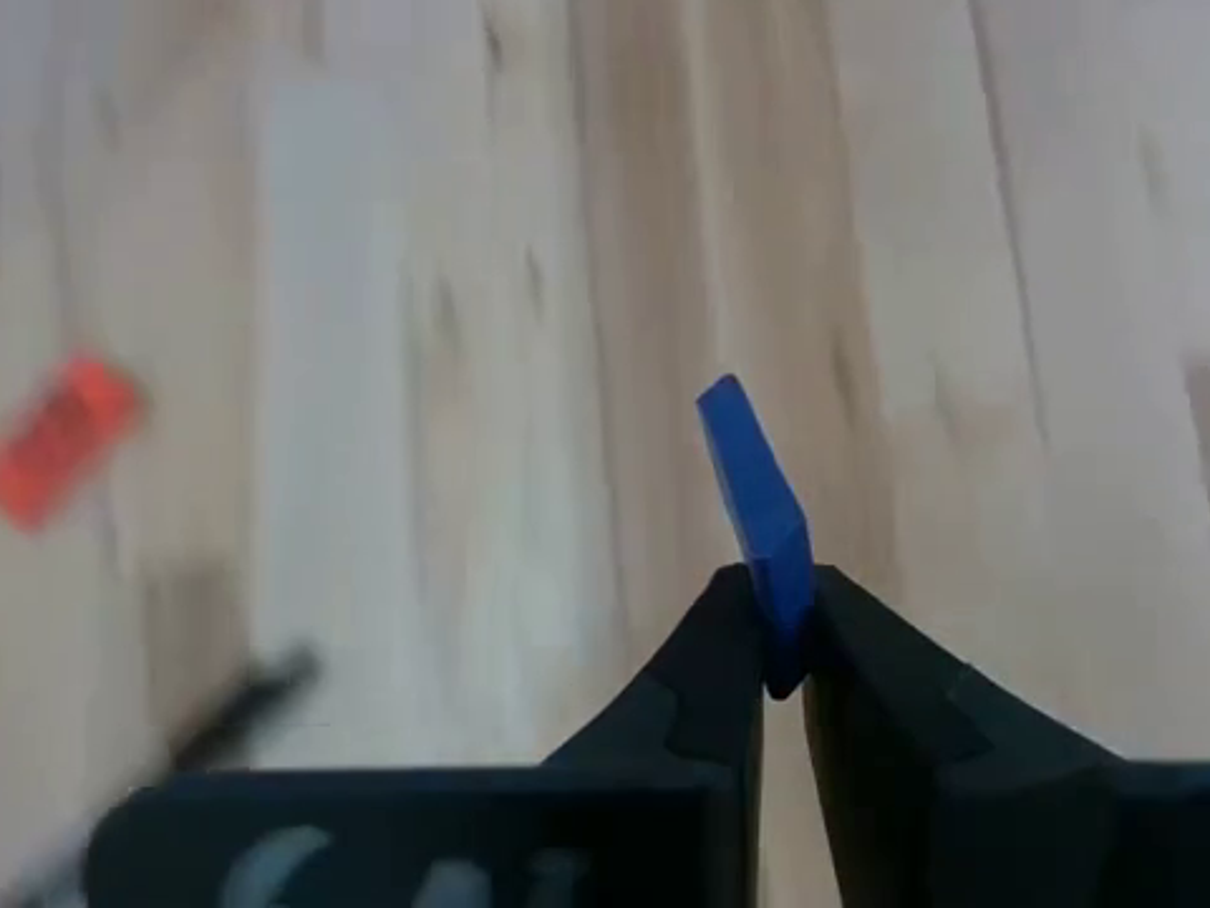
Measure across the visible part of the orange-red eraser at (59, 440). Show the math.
Actual span ≈ 2.3 cm
Edge pixels: (29, 412), (92, 470)
Span in the image = √((92 − 29)² + (470 − 412)²) = 86 px
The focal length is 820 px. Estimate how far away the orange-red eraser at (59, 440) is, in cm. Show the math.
Distance from the camera = focal length × actual span / span in the image = 820 × 2.3 / 86 = 21.9 cm
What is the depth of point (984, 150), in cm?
23.7
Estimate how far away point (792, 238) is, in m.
0.23
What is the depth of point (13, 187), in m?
0.24
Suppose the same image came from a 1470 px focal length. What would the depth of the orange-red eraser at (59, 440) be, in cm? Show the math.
Distance from the camera = focal length × actual span / span in the image = 1470 × 2.3 / 86 = 39.3 cm
